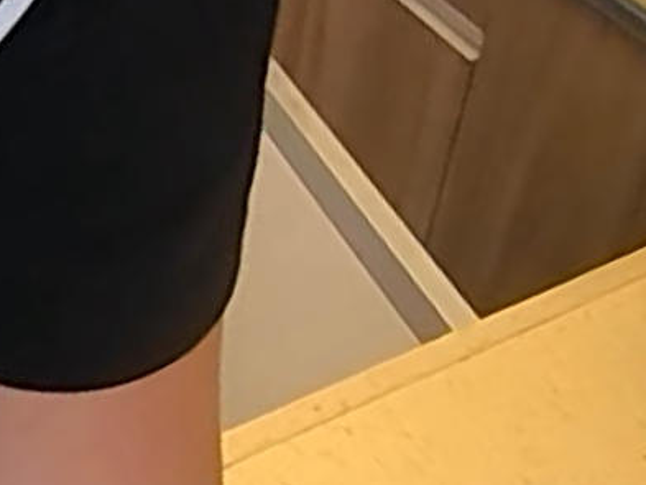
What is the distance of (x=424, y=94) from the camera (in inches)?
49.75

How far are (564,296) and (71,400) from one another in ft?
1.573

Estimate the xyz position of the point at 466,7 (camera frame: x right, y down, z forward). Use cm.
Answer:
(14.0, -23.2, 118.3)

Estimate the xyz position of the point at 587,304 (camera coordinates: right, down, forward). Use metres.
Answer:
(0.141, 0.033, 0.662)

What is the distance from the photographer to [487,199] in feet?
4.014

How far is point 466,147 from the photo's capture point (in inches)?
48.54

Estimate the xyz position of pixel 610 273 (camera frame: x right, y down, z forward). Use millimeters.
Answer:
(161, 17, 693)

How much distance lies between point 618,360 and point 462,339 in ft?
0.259

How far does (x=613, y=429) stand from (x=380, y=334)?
11.35 inches

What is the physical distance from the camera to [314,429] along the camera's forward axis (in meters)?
0.572

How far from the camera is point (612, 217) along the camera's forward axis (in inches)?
43.02

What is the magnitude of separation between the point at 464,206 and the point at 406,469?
0.712 meters

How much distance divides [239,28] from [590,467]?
41.5 cm

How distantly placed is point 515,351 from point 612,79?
48.8 centimetres

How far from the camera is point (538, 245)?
3.859ft

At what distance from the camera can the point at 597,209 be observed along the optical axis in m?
1.106

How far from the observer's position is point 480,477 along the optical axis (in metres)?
0.567

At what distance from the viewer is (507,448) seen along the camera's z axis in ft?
1.922
